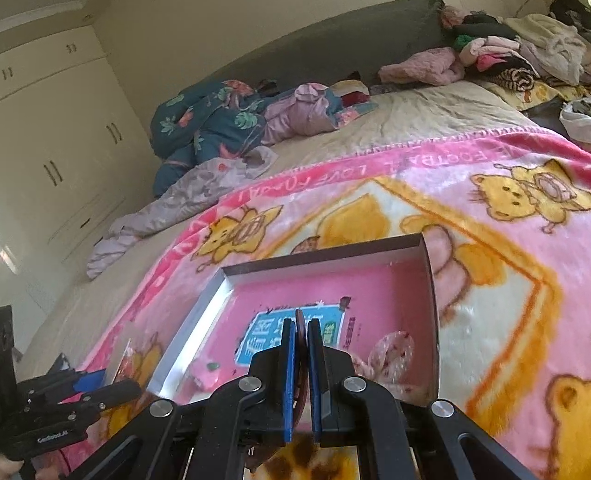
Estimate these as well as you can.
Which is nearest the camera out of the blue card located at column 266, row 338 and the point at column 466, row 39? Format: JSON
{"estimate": "blue card located at column 266, row 338"}
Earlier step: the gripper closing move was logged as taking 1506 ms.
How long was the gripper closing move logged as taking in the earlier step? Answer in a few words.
1506 ms
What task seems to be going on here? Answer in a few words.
Handling small items in a box
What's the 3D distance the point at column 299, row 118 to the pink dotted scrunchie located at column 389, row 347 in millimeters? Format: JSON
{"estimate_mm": 1152}
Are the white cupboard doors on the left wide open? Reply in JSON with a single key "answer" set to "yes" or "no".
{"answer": "no"}
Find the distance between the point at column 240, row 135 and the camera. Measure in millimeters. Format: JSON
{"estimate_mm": 1243}
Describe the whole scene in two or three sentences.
A dark gripper reaches over a shallow box with a pink inside, which rests on a pink blanket printed with yellow bears. The blanket is spread on a bed, with crumpled bedding and a pile of clothes further back. White cupboards stand along the left side of the room.
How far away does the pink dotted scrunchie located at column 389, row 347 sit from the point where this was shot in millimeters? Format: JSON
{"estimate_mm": 222}
